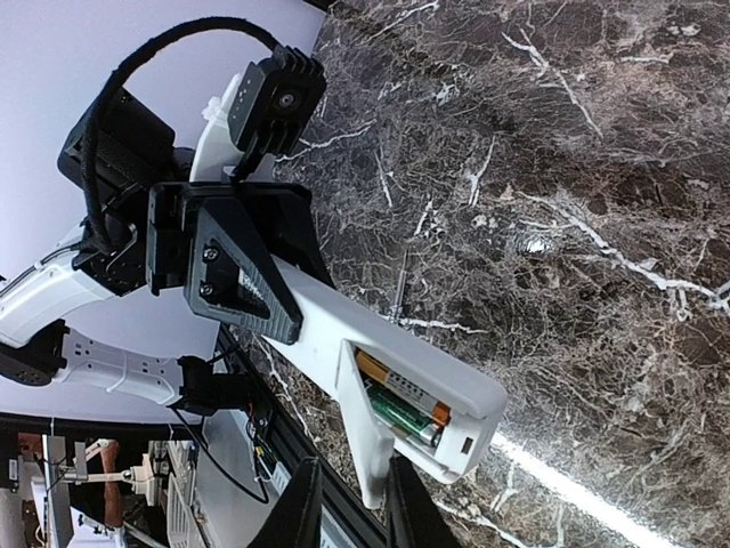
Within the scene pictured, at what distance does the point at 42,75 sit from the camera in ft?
1.524

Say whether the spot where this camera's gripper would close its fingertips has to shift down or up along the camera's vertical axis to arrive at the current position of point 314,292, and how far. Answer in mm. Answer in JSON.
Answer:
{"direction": "up", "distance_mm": 44}

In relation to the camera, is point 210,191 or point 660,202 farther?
point 660,202

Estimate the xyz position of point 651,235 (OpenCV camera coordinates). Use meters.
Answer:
(0.205, -0.027, 0.215)

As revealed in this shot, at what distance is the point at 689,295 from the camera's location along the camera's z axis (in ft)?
0.621

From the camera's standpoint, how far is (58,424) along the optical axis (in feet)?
2.072

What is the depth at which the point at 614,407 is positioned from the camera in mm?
219

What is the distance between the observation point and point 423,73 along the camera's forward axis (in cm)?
42.1

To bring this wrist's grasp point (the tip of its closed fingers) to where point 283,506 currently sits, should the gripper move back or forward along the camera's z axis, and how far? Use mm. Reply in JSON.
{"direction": "back", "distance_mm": 25}

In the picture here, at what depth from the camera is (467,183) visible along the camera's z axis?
0.354 m

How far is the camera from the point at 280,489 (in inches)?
20.98

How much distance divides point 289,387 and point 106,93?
1.621 feet

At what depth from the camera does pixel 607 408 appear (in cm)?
22.3

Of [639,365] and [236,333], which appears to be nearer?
[639,365]

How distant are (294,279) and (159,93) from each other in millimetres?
625

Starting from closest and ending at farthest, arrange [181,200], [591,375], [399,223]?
[181,200] < [591,375] < [399,223]

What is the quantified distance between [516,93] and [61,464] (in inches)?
46.75

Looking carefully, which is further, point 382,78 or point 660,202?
point 382,78

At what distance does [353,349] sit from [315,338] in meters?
0.022

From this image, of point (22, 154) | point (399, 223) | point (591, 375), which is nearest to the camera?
point (591, 375)

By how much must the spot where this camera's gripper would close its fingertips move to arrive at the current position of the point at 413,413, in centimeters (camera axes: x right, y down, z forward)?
(2.0, -0.5, 3.2)

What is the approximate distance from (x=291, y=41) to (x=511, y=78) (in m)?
0.552

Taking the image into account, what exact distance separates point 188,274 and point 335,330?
0.102 m

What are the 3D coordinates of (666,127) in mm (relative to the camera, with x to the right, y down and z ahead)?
(227, -107, 207)

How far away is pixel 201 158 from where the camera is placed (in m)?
0.198

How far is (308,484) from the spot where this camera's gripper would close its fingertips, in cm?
2.0

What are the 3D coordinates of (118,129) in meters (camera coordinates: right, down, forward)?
(-0.145, -0.089, 0.198)
